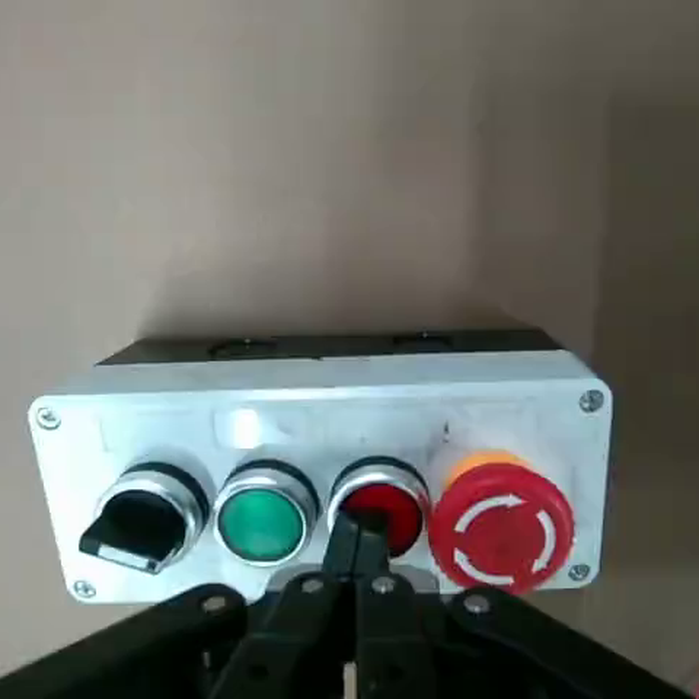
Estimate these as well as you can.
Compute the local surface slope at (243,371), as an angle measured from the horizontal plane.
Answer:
88 deg
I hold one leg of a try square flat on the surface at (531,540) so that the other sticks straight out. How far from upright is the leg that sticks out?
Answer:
3 deg
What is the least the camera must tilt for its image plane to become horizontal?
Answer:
15 deg
